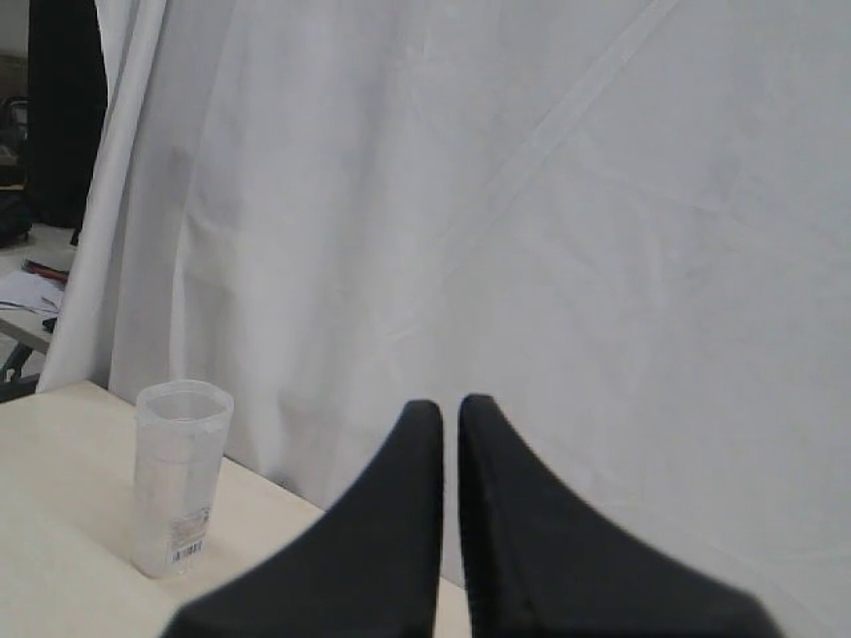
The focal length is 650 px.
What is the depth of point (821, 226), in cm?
55.5
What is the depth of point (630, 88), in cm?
60.4
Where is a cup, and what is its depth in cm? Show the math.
Location: (181, 415)
Endpoints: (180, 571), (185, 380)
Span in the image = sqrt((185 - 180)^2 + (571 - 380)^2) = 191 px
True span ≈ 18.1 cm
Depth = focal length * true span / span in the image = 650 * 18.1 / 191 = 61.6 cm
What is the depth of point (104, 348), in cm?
93.6
